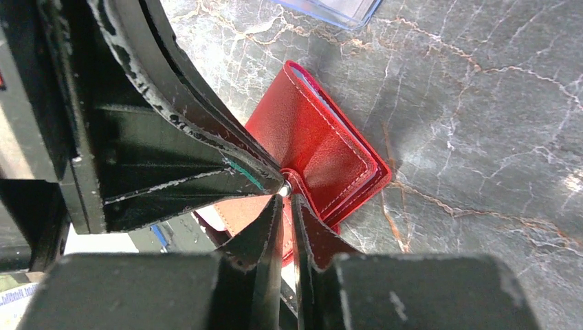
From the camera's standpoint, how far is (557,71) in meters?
0.097

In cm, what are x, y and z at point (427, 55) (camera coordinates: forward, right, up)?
(12.1, 5.6, 4.5)

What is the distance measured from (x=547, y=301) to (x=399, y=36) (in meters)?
0.116

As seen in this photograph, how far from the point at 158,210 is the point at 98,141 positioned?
0.049 meters

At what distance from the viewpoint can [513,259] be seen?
0.112m

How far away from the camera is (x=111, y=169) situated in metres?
0.102

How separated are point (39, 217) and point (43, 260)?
0.043ft

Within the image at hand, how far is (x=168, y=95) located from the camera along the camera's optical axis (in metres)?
0.080

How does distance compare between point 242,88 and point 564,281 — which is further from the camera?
point 242,88

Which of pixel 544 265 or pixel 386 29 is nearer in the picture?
pixel 544 265

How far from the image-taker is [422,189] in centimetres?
12.9

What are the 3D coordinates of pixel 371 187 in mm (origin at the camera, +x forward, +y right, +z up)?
(137, 38, -10)

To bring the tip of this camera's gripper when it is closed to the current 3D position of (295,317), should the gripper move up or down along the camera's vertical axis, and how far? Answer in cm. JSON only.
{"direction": "down", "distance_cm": 8.4}

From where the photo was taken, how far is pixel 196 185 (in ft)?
0.418

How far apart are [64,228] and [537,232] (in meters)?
0.166

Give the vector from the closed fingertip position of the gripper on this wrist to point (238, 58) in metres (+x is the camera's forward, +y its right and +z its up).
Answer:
(0.042, -0.032, 0.086)

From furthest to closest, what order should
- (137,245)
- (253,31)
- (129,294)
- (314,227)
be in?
(137,245), (253,31), (314,227), (129,294)

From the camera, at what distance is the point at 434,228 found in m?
0.128

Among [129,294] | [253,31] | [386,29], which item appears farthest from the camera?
[253,31]

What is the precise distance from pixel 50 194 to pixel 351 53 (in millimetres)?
133

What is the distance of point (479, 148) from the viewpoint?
114 millimetres

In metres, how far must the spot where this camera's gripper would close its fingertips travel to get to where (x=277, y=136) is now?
0.034

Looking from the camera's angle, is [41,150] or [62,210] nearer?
[41,150]

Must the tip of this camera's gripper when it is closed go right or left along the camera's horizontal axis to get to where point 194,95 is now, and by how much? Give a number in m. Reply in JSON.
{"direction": "left", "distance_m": 0.031}

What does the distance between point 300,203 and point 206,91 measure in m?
0.058

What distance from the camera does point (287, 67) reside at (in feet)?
0.494

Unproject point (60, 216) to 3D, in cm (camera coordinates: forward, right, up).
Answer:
(9.8, -7.6, -1.7)
